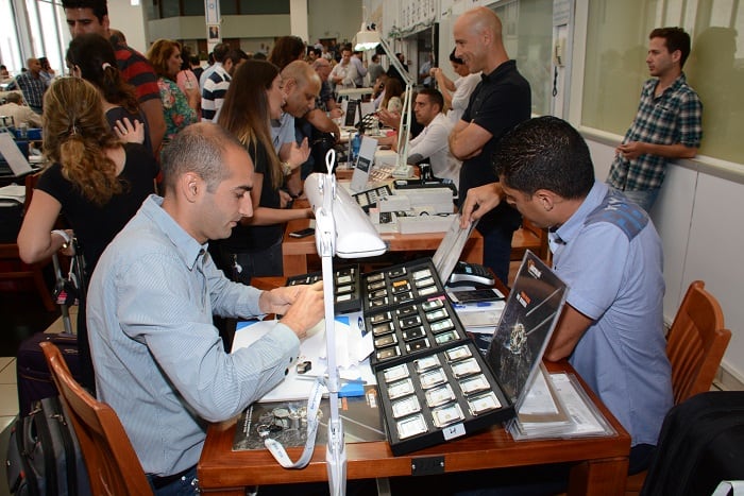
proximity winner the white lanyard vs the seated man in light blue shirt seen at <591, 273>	The white lanyard
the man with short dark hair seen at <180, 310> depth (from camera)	1.60 m
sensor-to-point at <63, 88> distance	2.37 m
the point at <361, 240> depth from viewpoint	1.63 m
